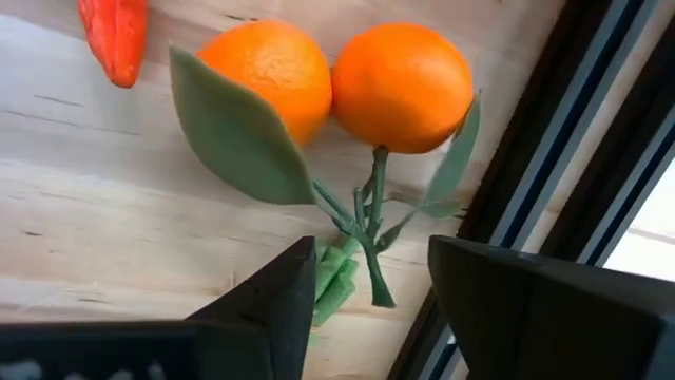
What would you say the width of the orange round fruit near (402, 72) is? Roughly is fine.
41 millimetres

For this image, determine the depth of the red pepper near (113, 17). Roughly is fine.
92 millimetres

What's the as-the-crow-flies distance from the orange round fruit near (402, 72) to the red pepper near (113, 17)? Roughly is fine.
80 millimetres

